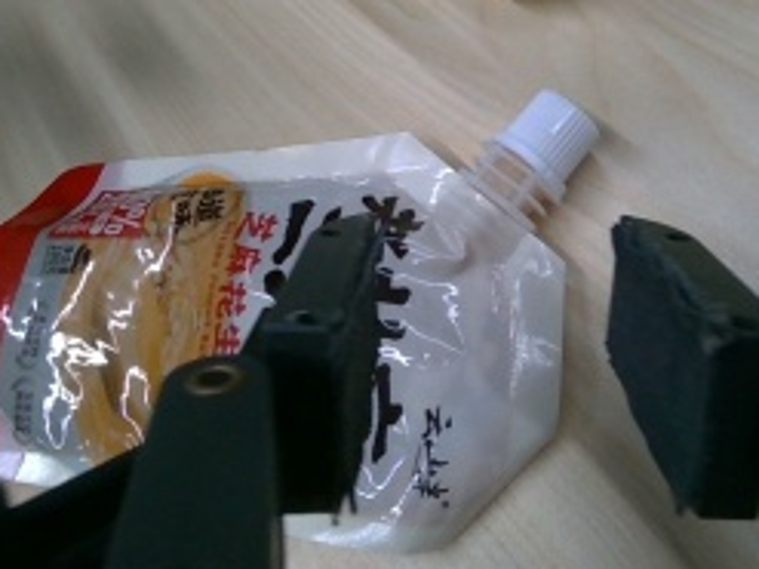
Find the distance between the white cap near x=551, y=136 and the camera.
about 142 millimeters
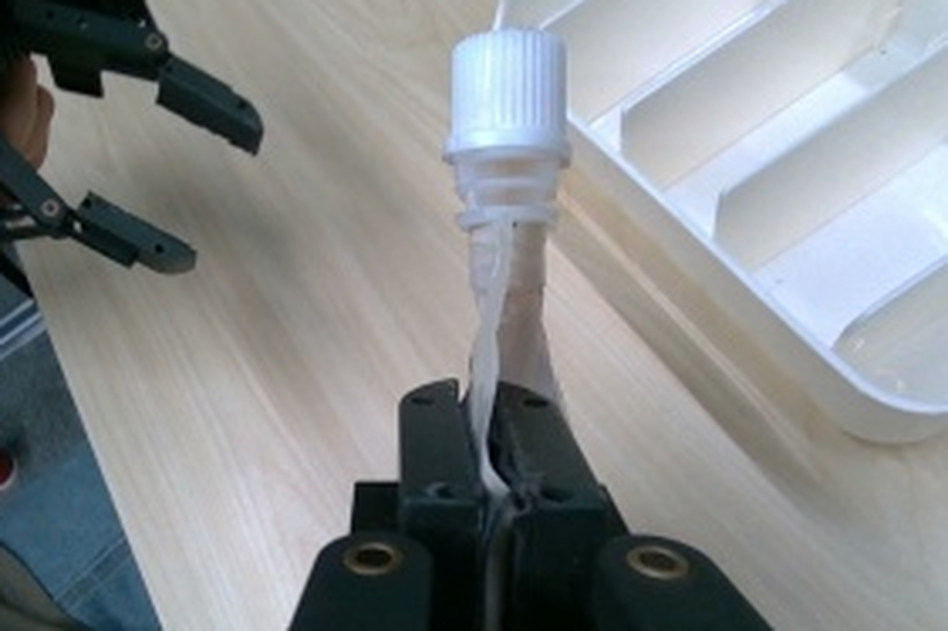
Find the distance between the white cap near x=511, y=62 and the camera.
about 102 millimeters
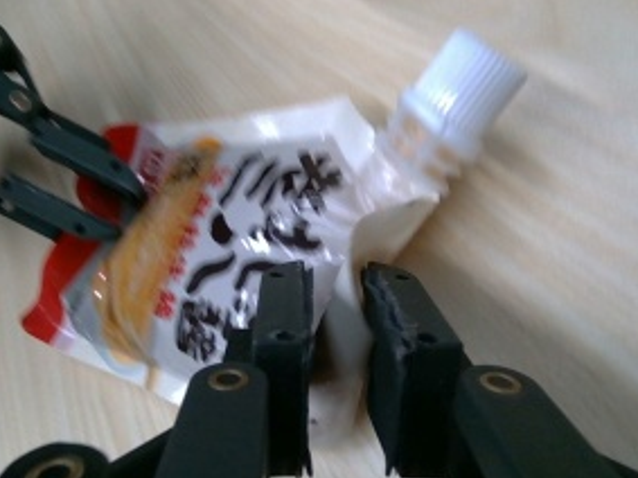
Find the distance between the white cap near x=467, y=86 and the camera.
about 99 millimeters
